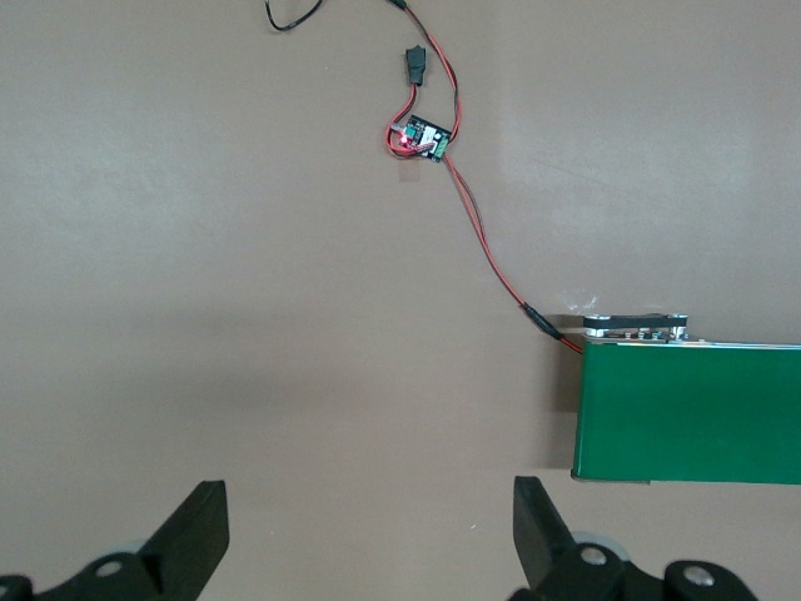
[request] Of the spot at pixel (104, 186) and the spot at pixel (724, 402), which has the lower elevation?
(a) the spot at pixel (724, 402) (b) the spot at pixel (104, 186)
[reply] (b)
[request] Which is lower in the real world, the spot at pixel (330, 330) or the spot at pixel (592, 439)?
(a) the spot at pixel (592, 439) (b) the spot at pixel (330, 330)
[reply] (b)
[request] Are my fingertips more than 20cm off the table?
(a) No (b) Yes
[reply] (b)
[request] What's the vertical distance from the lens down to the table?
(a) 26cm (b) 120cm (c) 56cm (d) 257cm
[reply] (c)
